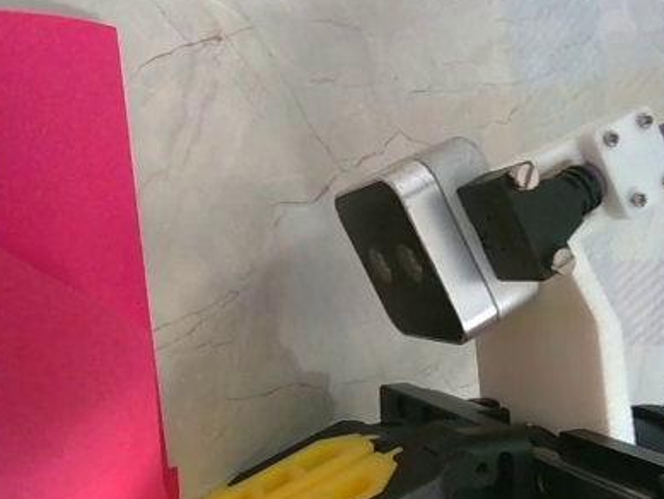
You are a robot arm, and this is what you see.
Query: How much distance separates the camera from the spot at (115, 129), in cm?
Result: 14.1
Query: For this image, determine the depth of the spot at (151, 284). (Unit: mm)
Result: 149
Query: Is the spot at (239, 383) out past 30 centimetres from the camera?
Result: no
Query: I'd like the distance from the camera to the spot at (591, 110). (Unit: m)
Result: 0.389
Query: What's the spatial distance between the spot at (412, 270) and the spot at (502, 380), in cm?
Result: 4.3
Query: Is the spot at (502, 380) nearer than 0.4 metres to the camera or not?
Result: yes
